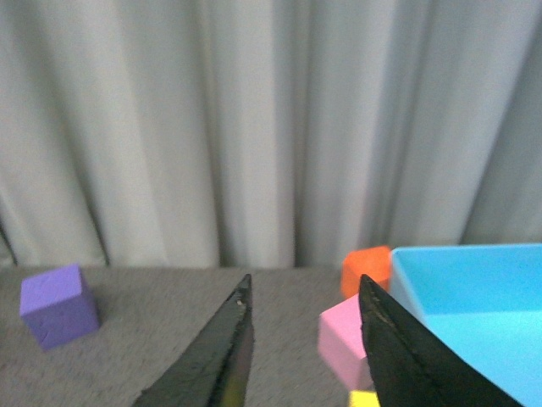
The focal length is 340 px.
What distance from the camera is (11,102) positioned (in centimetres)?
37.9

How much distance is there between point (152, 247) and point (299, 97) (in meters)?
0.298

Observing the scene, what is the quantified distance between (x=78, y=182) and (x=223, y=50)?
26.9cm

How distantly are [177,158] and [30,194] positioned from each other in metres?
0.205

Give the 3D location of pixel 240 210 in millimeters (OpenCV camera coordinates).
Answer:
(-42, 4, 468)

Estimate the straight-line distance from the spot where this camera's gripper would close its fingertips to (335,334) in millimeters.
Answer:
246

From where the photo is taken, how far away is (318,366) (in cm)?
36.3

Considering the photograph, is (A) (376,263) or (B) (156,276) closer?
(A) (376,263)

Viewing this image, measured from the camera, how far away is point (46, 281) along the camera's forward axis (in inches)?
15.94

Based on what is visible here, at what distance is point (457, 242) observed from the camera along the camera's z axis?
477 millimetres

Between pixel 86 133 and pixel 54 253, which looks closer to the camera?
pixel 86 133

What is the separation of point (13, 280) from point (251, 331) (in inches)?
22.29

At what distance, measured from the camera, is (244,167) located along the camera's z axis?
426 millimetres

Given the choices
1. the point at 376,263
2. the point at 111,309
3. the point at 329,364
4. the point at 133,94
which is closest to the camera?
the point at 329,364

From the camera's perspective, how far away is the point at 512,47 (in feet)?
1.135

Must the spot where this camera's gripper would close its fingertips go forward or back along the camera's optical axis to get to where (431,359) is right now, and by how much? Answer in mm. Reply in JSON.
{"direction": "back", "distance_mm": 33}

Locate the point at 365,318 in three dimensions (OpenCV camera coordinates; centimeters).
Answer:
(2.6, 3.1, 9.4)

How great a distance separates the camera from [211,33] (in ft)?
1.242

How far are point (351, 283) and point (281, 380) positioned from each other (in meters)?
0.140

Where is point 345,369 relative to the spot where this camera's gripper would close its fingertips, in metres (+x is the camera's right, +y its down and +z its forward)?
(0.064, 0.133, 0.222)

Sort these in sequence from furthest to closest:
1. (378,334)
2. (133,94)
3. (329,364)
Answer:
(133,94), (329,364), (378,334)

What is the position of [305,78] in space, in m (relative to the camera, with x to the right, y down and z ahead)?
(0.041, -0.158, 0.410)

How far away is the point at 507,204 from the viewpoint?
0.485 meters

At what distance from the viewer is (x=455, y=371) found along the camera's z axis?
0.065 m

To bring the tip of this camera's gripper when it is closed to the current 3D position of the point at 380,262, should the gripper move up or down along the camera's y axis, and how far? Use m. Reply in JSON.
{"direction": "down", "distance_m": 0.044}

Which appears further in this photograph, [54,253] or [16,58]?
[54,253]

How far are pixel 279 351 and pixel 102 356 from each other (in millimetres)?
202
